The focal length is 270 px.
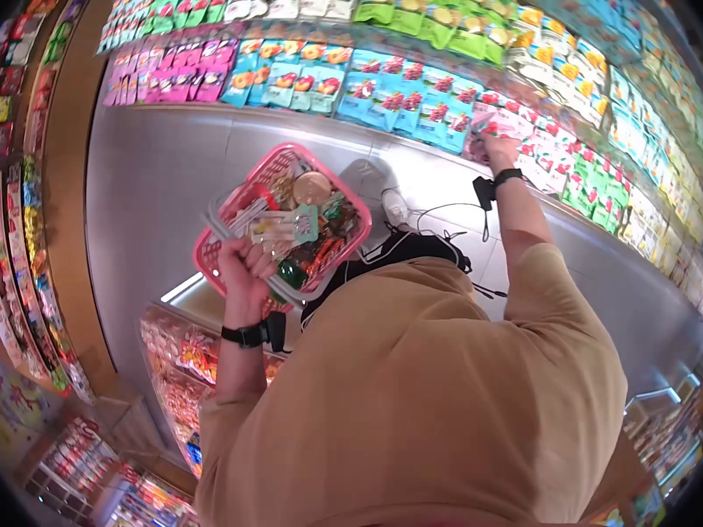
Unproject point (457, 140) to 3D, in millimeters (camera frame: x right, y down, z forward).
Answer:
(274, -313, 606)

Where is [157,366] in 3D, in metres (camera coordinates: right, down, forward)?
(-0.989, 0.545, 1.047)

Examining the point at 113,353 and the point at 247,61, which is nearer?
the point at 247,61

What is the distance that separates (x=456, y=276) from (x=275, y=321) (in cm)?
35.5

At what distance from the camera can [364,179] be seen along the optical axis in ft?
4.360

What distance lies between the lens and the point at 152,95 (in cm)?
60.0

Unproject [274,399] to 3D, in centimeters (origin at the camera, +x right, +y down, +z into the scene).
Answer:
(-8.8, 15.9, 27.6)

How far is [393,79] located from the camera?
0.563 m

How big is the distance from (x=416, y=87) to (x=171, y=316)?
4.277 feet

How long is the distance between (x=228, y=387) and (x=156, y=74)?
3.369 ft

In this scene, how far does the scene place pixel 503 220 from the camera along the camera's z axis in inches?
16.52

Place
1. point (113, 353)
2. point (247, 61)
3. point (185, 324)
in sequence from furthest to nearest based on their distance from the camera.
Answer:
point (113, 353) > point (185, 324) > point (247, 61)

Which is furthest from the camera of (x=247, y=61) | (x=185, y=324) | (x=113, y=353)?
(x=113, y=353)

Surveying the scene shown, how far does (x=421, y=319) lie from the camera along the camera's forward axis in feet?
1.012

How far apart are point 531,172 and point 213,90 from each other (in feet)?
3.095

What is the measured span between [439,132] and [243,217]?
53.1cm

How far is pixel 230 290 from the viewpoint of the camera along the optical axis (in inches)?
15.71

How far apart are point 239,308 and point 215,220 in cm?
15.9

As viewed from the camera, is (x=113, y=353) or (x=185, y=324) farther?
(x=113, y=353)

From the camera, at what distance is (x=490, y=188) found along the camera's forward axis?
1.628 ft

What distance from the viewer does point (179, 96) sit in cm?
59.9

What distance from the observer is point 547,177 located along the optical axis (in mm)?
607

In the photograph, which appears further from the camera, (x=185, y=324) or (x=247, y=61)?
(x=185, y=324)
